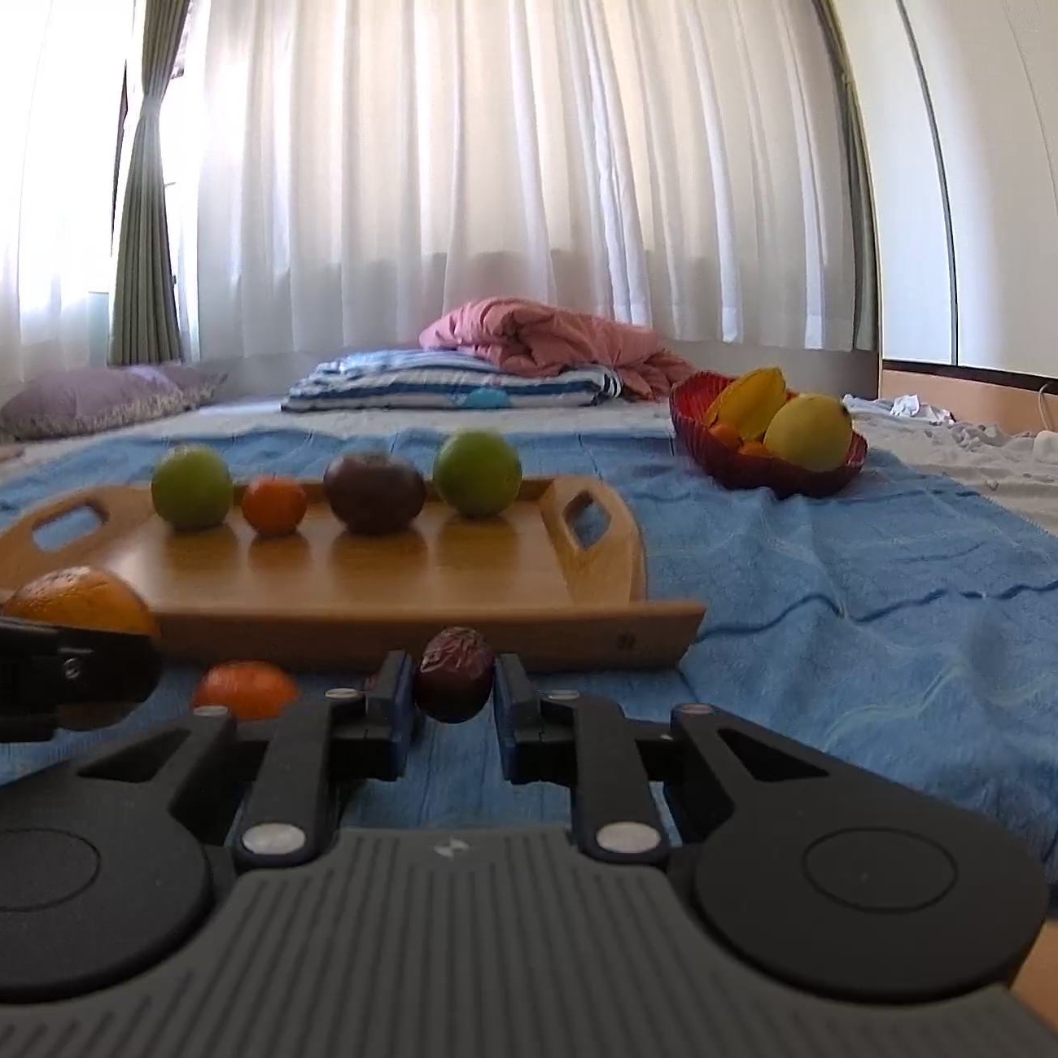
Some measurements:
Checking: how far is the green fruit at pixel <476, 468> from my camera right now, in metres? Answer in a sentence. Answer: The z-distance from the camera to the green fruit at pixel <476, 468> is 0.397m.
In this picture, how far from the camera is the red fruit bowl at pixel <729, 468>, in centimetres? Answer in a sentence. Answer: Seen from the camera, the red fruit bowl at pixel <729, 468> lies at a depth of 51.4cm.
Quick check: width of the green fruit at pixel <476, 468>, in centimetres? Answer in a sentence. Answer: The real-world width of the green fruit at pixel <476, 468> is close to 5.9cm.
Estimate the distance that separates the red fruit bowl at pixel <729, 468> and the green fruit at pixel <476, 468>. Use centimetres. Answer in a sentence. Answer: As the crow flies, the red fruit bowl at pixel <729, 468> to the green fruit at pixel <476, 468> is 26.4cm.
